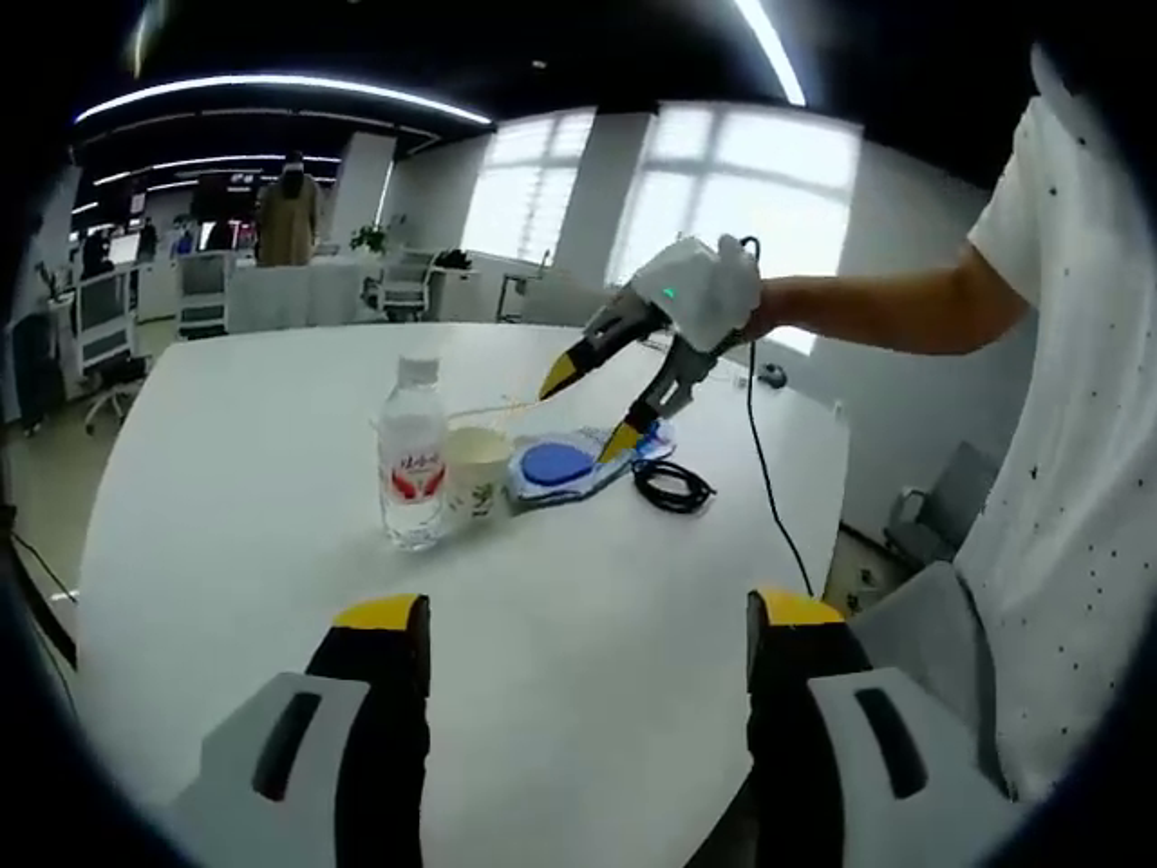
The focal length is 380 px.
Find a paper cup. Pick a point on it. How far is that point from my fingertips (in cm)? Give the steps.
Where the fingertips would meet: pixel (581, 576), depth ≈ 12.4 cm
Paper cup: pixel (479, 452), depth ≈ 34.6 cm
Forward = object depth - fingertip depth = 34.6 - 12.4 = 22.2 cm
Right of the fingertips ≈ -9.9 cm
Down from the fingertips ≈ -2.9 cm
Distance = √(forward² + right² + down²) = √(22.2² + (-9.9)² + (-2.9)²) = 24.5 cm
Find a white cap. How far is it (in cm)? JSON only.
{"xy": [416, 371], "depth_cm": 25.1}
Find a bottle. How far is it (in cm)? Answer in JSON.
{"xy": [411, 424], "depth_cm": 26.1}
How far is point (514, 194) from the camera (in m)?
3.519
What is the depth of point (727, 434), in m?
0.822
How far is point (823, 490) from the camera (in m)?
0.678
